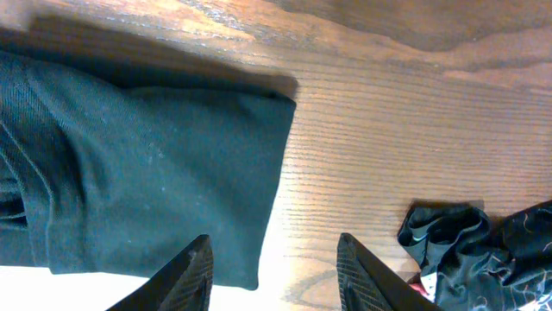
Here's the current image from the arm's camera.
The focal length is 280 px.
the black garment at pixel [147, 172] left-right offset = Left: 0.083 m
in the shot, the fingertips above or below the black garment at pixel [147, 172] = Below
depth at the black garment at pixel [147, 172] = 0.183 m
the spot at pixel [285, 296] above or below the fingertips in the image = Below
